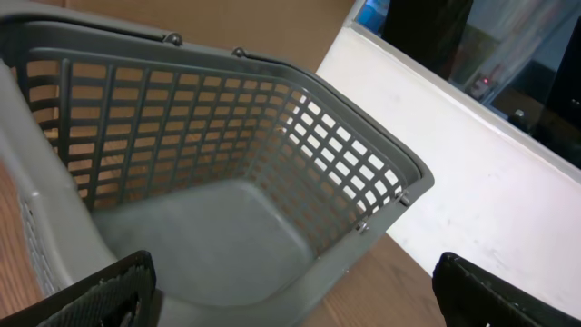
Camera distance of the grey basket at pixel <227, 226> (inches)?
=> The grey basket at pixel <227, 226> lies at roughly 19.1 in from the camera.
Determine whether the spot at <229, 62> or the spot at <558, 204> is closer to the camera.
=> Of the two, the spot at <229, 62> and the spot at <558, 204>, the one nearest the camera is the spot at <229, 62>.
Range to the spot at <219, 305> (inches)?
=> From where the picture was taken, the spot at <219, 305> is about 14.7 in away.
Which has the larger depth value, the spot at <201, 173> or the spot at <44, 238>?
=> Seen from the camera, of the spot at <201, 173> and the spot at <44, 238> the further one is the spot at <201, 173>.
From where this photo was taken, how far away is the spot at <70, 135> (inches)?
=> The spot at <70, 135> has a depth from the camera of 11.6 in.
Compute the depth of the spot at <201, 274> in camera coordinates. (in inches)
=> The spot at <201, 274> is at a depth of 15.6 in.
